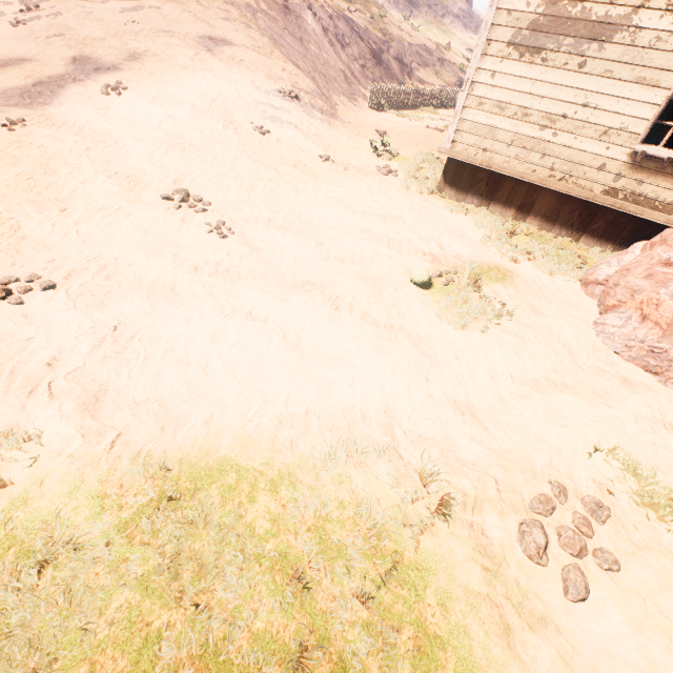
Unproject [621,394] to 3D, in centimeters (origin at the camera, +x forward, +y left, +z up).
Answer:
(392, -333, -68)

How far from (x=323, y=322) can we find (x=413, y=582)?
8.82 feet

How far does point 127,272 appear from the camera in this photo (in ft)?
13.7

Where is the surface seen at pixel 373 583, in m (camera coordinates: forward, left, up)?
(2.21, -0.25, -1.62)

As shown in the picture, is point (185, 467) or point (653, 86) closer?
point (185, 467)

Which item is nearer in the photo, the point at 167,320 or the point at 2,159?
the point at 167,320

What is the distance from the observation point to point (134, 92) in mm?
8547

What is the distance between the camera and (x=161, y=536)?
2211mm

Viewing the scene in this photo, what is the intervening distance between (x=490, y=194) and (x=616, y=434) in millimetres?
6056

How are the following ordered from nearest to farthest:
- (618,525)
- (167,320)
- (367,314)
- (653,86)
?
(618,525) < (167,320) < (367,314) < (653,86)

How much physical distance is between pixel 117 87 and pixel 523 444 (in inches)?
453

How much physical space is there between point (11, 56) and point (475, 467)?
14.5 metres

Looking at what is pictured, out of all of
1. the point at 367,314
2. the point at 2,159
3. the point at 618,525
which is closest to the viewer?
the point at 618,525

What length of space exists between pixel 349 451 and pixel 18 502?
232 centimetres

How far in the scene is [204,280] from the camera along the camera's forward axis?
4.39 metres

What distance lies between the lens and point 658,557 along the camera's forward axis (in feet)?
8.54

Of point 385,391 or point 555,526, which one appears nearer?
point 555,526

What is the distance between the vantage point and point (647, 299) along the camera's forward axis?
14.6 ft

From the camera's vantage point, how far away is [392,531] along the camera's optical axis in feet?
7.57

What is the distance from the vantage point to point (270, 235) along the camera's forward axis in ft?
18.4

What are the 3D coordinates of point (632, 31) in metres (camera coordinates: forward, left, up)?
(5.34, -4.70, 4.85)

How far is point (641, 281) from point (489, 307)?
6.99 feet

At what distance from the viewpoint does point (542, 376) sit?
3.96m
